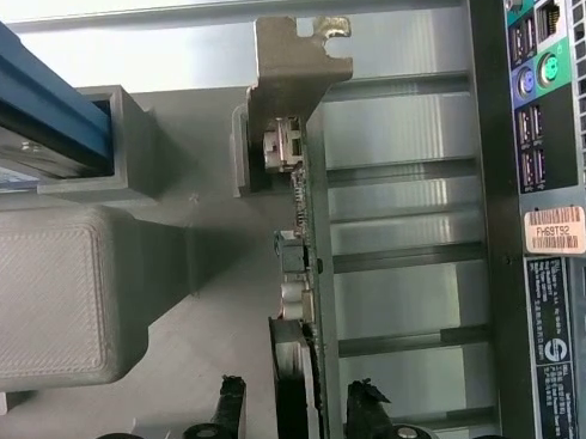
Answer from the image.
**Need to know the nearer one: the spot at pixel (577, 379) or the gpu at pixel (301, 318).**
Closer: the gpu at pixel (301, 318)

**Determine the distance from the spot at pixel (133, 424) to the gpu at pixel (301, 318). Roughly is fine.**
About 12 cm.

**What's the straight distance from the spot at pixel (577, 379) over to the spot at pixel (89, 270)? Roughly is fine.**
It's about 22 cm.

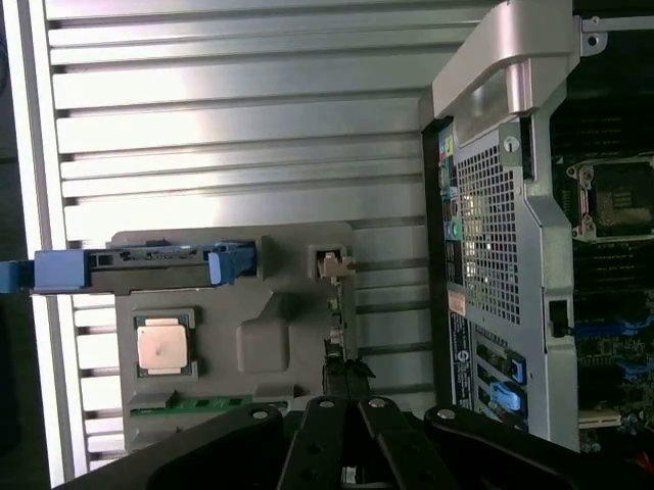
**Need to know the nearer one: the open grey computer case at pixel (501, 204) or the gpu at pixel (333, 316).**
Closer: the open grey computer case

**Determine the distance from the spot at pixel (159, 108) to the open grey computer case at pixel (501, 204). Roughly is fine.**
About 30 cm.

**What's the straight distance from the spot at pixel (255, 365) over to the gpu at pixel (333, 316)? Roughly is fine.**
It's about 9 cm.

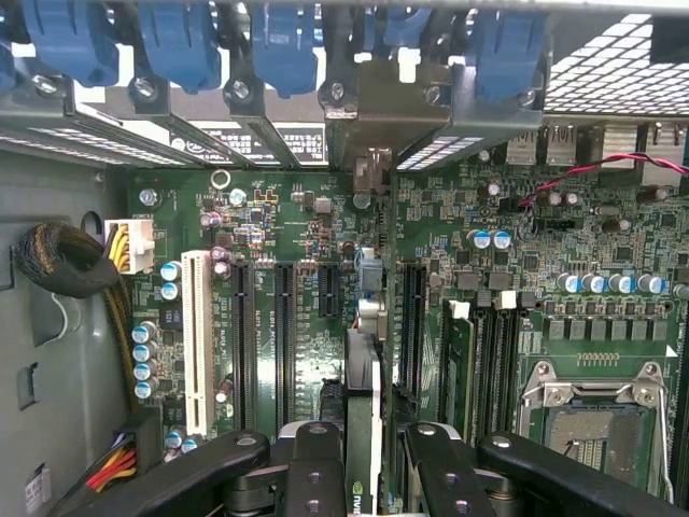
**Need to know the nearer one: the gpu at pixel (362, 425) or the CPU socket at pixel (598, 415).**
Closer: the gpu

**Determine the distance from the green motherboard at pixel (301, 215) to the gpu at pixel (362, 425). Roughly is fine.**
About 10 cm.

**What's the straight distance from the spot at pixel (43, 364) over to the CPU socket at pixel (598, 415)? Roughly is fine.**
It's about 25 cm.

